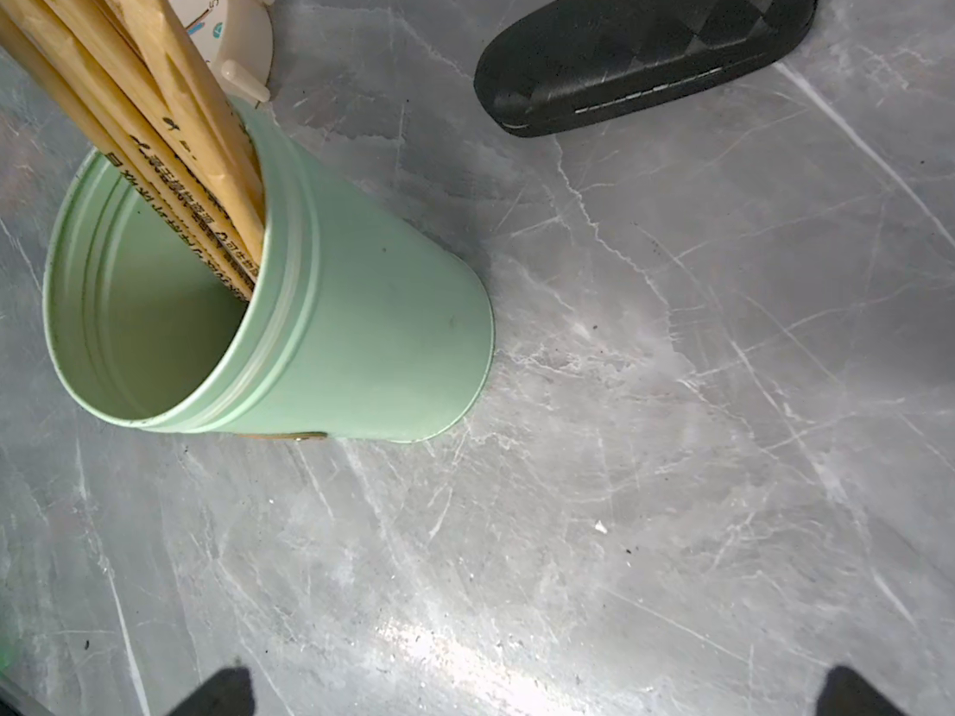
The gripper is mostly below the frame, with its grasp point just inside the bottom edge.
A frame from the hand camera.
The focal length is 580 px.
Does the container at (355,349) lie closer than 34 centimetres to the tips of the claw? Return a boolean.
true
